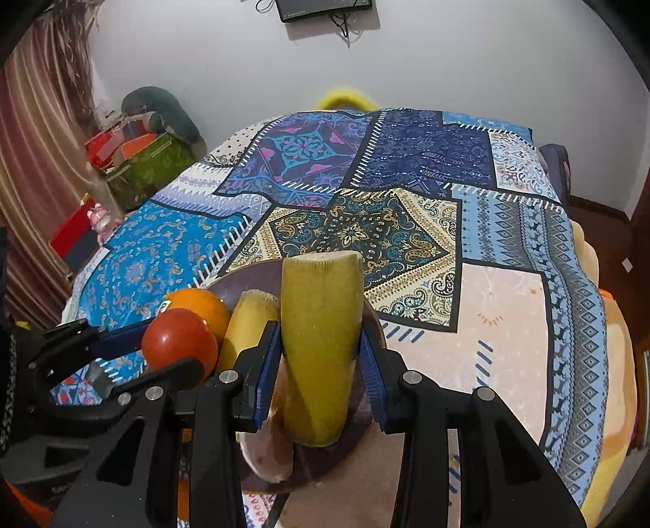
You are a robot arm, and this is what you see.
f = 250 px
(1) Which one is deeper in the image, the tomato at (178, 339) or the spot at (149, 235)?
1) the spot at (149, 235) 2) the tomato at (178, 339)
Solution: 1
(2) How much distance separates the camera from the plate at (240, 280)?
1) 227 mm 2) 355 mm
Solution: 1
(3) How much more remote from the camera is the spot at (244, 139) than the spot at (193, 282)?
1) 698 mm 2) 176 mm 3) 351 mm 4) 1389 mm
Solution: 2
(4) Is the spot at (310, 377) nearer to the camera than the spot at (122, 199), or the other way round?
1) the spot at (310, 377) 2) the spot at (122, 199)
Solution: 1
(5) Distance, the spot at (227, 251) to the spot at (185, 254)?
1) 67 mm 2) 322 mm 3) 148 mm
Solution: 1
(6) what depth is the spot at (227, 251) at
1) 182 mm 2) 275 mm
Solution: 2
(7) what is distance between the plate at (240, 280) and the tomato at (178, 339)
1) 214 mm 2) 113 mm 3) 59 mm
Solution: 2
(8) Checking: how far is the spot at (310, 377) from the spot at (149, 235)?
1) 531 mm 2) 334 mm
Solution: 2
